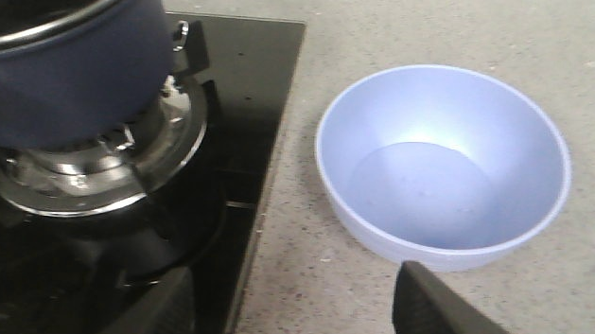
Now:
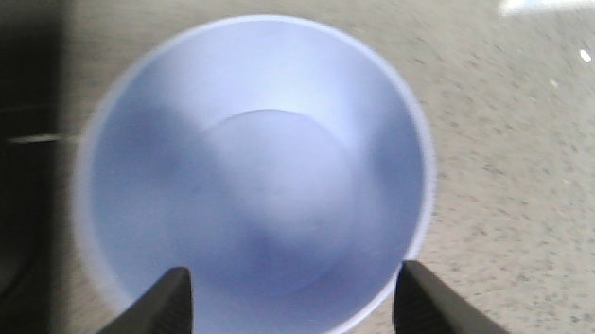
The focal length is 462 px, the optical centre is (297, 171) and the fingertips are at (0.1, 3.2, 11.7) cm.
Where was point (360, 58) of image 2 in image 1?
[518, 102]
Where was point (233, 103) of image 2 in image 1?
[402, 132]
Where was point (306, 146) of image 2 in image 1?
[455, 171]
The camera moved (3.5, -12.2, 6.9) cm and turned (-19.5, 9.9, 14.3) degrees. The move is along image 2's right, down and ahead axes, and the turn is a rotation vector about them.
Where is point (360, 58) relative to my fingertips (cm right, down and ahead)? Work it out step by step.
Same point in image 1: (518, 102)
Lens distortion: small
Without the rotation = (518, 102) rotated by (19.5, -9.9, -14.3) degrees = (404, -112)
Shift in y = -112 - 58 = -170 px
Pixels from centre = -112 - 171 = -283 px
Depth = (focal length * move down - pixels from centre * move ahead) / shift = (462 * (-12.2) - (-283) * 6.9) / (-170) = (-5636.4 - (-1952.7)) / (-170) = -3683.7 / (-170) = 21.7 cm
Right of the camera = (x - centre x) * depth / focal length = (360 - 297) * 21.7 / 462 = 3.0 cm
Down from the camera = (y - centre y) * depth / focal length = (58 - 171) * 21.7 / 462 = -5.3 cm
From the fingertips = (right, down, depth) - fingertips = (3.0, -5.3, 21.7) - (0.1, 3.2, 11.7) = (2.9, -8.5, 10.0) cm
If I closed now, would that point be between the fingertips? no
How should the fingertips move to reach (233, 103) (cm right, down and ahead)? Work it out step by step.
Same point in image 1: (402, 132)
Lens distortion: small
Without the rotation = (402, 132) rotated by (19.5, -9.9, -14.3) degrees = (292, -51)
Shift in y = -51 - 103 = -154 px
Pixels from centre = -51 - 171 = -222 px
Depth = (focal length * move down - pixels from centre * move ahead) / shift = (462 * (-12.2) - (-222) * 6.9) / (-154) = (-5636.4 - (-1531.8)) / (-154) = -4104.6 / (-154) = 26.7 cm
Right of the camera = (x - centre x) * depth / focal length = (233 - 297) * 26.7 / 462 = -3.7 cm
Down from the camera = (y - centre y) * depth / focal length = (103 - 171) * 26.7 / 462 = -3.9 cm
From the fingertips = (right, down, depth) - fingertips = (-3.7, -3.9, 26.7) - (0.1, 3.2, 11.7) = (-3.8, -7.1, 15.0) cm
If I closed now, would that point be between the fingertips? no
